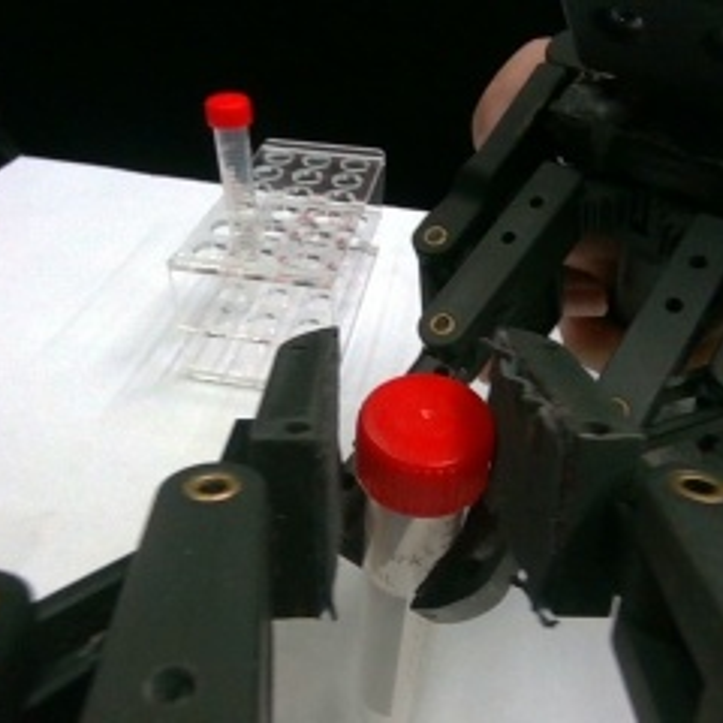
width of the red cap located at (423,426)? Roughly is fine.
about 0.02 m

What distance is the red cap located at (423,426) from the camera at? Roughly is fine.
about 0.10 m

